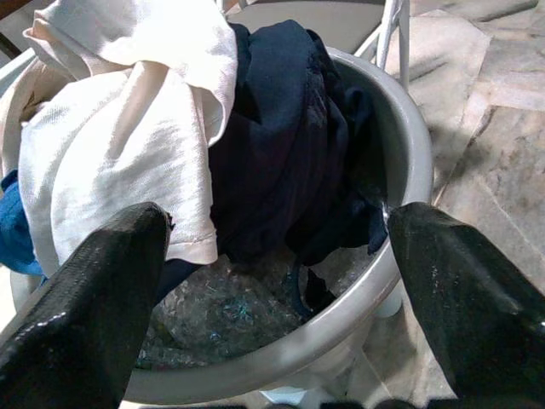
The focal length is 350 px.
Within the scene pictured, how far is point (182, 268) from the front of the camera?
0.15 m

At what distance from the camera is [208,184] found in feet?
0.44

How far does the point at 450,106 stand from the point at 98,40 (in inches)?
40.64

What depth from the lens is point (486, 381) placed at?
63 mm

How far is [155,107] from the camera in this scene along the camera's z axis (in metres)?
0.14

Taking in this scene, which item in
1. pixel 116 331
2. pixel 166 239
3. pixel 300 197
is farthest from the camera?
pixel 300 197

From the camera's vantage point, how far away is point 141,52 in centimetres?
14.8

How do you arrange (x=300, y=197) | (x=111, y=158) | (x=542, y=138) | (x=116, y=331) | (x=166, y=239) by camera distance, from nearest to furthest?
(x=116, y=331)
(x=166, y=239)
(x=111, y=158)
(x=300, y=197)
(x=542, y=138)

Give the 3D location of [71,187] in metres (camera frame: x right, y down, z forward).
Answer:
(-0.079, -0.005, 0.132)

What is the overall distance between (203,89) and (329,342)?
12.0 cm

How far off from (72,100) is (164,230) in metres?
0.08

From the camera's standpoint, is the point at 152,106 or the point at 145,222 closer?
the point at 145,222

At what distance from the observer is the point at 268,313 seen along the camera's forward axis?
209 mm

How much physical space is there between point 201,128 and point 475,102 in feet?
3.47

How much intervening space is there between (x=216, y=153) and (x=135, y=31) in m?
0.07

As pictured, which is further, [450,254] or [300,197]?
[300,197]

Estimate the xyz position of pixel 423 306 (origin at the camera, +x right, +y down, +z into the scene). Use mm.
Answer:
(37, 26, 84)

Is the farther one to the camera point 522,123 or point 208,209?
point 522,123

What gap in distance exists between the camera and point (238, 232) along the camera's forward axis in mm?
174

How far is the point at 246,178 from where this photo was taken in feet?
0.53

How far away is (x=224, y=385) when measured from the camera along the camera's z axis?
0.533 ft

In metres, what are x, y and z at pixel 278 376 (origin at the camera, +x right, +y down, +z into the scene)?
(0.002, 0.079, 0.153)

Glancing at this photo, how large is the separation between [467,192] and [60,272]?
909 millimetres
